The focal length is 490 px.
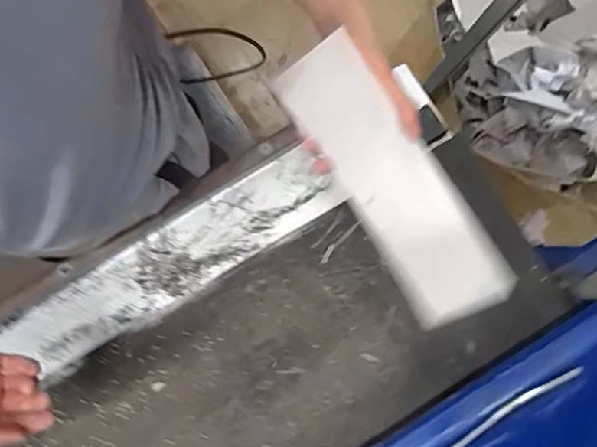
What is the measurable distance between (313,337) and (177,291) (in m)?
0.187

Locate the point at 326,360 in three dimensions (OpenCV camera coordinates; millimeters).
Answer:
(35, 171, 620)

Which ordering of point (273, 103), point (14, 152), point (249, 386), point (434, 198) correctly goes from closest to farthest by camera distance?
point (14, 152), point (434, 198), point (249, 386), point (273, 103)

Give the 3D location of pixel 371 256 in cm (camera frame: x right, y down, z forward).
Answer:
(9.4, 4.3, 63.8)

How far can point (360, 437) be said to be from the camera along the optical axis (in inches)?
24.21

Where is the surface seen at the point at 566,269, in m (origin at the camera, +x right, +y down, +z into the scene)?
(0.358, 0.061, 0.662)

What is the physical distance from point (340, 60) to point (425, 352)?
0.381 m

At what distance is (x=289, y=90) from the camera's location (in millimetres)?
486

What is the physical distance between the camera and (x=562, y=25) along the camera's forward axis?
105.8 centimetres

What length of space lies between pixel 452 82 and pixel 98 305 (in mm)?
826

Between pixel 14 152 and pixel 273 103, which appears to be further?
pixel 273 103

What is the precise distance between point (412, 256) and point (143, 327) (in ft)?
1.181

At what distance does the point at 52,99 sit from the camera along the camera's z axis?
10.47 inches

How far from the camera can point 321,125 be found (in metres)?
0.494

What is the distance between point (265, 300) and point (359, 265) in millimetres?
127

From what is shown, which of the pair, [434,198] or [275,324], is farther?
[275,324]

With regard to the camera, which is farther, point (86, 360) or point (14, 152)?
point (86, 360)

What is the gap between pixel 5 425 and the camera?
1.525 ft

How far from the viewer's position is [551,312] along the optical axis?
629mm

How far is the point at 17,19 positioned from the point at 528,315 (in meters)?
0.613

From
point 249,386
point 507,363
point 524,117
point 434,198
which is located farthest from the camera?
point 524,117

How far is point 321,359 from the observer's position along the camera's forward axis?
0.620 meters

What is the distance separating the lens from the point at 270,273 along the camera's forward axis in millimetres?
637
